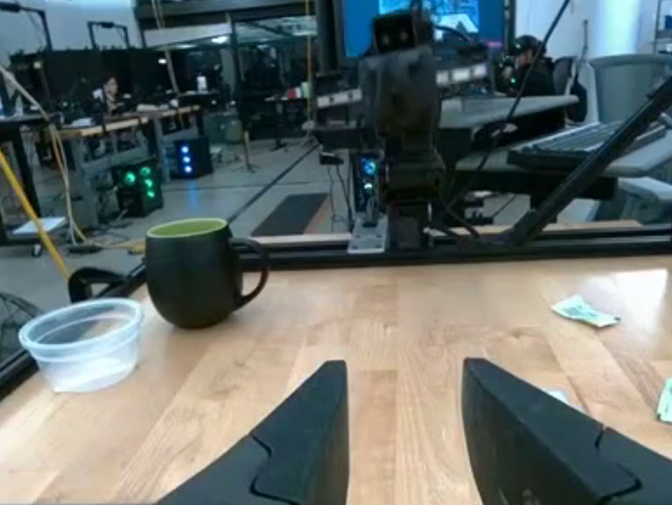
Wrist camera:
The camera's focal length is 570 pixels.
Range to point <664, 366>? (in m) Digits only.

0.457

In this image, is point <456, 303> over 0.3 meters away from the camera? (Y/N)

Y.

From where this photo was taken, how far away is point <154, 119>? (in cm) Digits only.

439.5

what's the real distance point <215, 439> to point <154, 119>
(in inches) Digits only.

170.8

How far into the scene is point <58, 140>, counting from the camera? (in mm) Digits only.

3582

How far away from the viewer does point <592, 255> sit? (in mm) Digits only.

721

